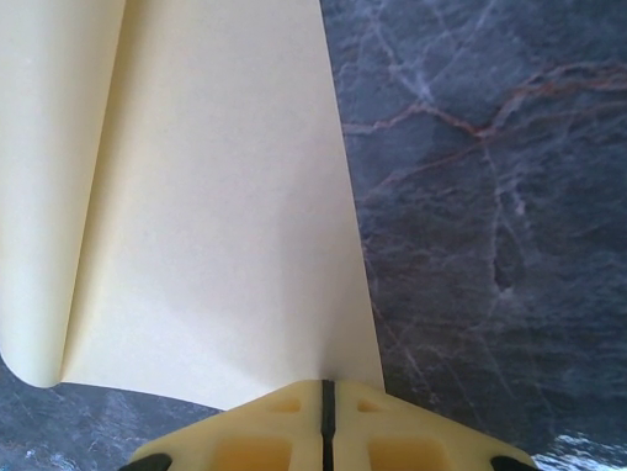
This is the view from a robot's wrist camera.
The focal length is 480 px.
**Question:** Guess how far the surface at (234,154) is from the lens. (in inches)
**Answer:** 3.1

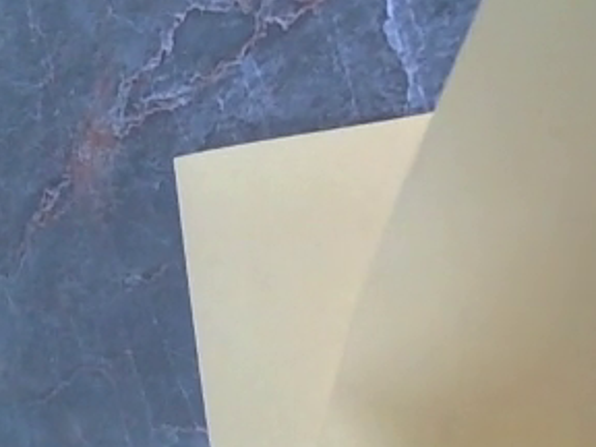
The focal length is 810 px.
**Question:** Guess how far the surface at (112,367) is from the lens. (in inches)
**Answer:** 5.3

